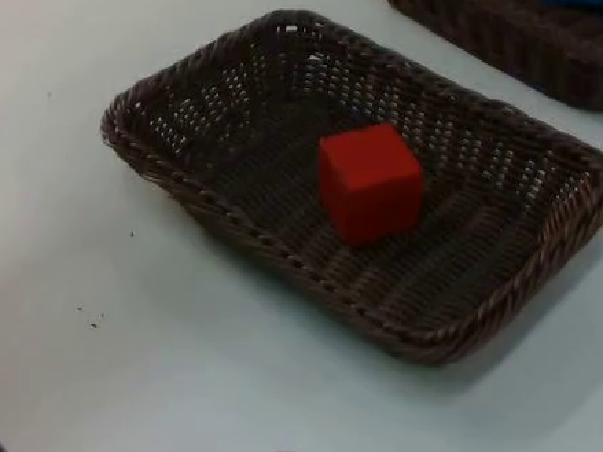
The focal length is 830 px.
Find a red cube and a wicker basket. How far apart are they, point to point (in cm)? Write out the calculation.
Red cube: at (370, 172), depth ≈ 49.5 cm
Wicker basket: at (224, 128), depth ≈ 59.8 cm
Offset in the image plane ≈ 10.6 cm
Depth offset = 59.8 - 49.5 = 10.3 cm
Total distance = sqrt(offset in the image plane^2 + depth offset^2) = sqrt(10.6^2 + 10.3^2) = 14.8 cm
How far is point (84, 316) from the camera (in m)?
0.510
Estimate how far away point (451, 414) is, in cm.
45.6
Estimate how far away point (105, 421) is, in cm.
45.9
